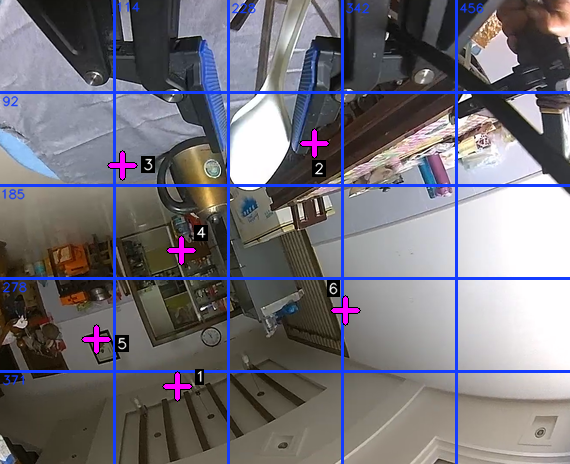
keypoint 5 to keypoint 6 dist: 13.3ft.
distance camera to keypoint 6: 8.9ft.
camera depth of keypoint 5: 11.3ft.
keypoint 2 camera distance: 2.9ft.
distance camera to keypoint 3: 2.0ft.
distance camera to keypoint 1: 11.8ft.
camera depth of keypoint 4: 14.8ft.
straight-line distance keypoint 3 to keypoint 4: 13.7ft.
